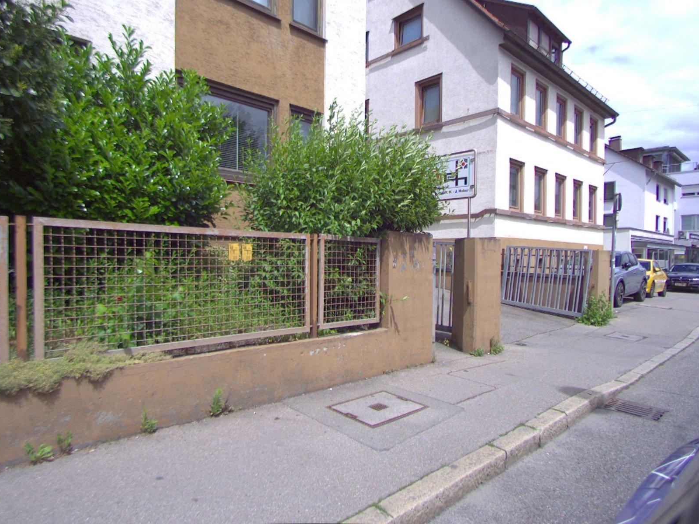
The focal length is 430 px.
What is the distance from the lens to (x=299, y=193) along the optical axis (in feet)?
16.2

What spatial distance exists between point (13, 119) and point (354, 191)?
3.08m

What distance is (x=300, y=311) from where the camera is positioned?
4.41 meters

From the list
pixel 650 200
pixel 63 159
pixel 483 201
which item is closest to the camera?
pixel 63 159

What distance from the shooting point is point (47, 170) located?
11.1ft

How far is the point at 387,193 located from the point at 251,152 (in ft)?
6.02

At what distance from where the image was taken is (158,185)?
4.17 m

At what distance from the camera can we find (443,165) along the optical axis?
6457mm

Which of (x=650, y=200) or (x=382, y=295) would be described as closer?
(x=382, y=295)

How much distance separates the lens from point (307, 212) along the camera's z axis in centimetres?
475

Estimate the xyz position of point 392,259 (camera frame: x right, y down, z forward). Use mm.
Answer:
(493, -28, 5051)

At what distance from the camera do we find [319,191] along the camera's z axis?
479 centimetres

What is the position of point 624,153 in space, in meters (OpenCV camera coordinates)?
(23.19, -8.89, 38.46)

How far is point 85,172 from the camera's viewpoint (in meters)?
3.62

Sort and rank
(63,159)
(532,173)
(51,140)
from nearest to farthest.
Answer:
1. (63,159)
2. (51,140)
3. (532,173)

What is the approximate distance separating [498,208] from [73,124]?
11.5 meters

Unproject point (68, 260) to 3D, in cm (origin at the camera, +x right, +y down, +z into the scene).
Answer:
(-258, -2, 381)

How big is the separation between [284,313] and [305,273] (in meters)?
0.63

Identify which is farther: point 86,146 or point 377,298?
point 377,298

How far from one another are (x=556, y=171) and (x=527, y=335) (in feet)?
32.7

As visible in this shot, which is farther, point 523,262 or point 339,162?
point 523,262

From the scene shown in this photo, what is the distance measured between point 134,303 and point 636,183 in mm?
43557

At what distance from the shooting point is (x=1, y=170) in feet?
10.9
